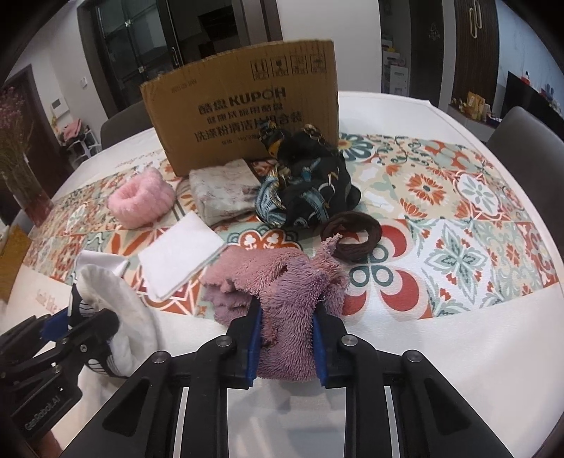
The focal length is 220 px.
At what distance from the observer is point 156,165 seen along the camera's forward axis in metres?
0.341

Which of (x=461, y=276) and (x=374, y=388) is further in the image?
(x=461, y=276)

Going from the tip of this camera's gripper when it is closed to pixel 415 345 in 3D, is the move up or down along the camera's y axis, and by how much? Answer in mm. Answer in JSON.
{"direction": "down", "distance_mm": 34}

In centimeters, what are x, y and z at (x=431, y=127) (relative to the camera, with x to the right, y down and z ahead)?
(29.4, -23.1, 31.8)

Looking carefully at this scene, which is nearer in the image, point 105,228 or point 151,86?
point 151,86

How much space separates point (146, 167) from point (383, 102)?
21.76 inches

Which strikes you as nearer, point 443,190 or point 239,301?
point 239,301

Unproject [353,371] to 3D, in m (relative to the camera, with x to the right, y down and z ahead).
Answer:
(0.023, 0.044, 0.062)

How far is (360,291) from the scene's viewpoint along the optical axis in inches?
5.94

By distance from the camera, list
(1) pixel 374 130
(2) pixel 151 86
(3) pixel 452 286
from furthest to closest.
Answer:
(1) pixel 374 130 → (2) pixel 151 86 → (3) pixel 452 286

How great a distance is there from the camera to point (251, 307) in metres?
0.101

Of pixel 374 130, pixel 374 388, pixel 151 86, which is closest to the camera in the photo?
pixel 374 388

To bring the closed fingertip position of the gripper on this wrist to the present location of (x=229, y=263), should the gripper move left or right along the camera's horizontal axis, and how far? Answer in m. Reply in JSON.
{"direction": "left", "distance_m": 0.042}

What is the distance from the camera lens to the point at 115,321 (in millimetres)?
110

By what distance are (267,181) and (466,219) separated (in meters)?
0.214

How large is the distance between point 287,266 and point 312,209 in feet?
0.214

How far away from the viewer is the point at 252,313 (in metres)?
0.096

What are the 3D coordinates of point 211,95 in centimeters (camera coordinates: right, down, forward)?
(-8.3, -16.6, 19.3)

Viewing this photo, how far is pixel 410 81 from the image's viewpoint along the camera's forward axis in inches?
87.61

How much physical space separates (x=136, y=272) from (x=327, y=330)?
0.205m

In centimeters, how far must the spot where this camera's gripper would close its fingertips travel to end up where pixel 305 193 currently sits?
8.2

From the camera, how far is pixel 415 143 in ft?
0.903

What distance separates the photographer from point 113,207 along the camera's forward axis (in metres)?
0.191

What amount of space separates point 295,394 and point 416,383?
0.089 m

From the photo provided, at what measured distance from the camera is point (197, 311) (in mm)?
157

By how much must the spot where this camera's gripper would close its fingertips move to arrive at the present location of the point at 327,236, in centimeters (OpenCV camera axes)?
(3.1, -4.1, 3.5)

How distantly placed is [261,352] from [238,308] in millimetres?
42
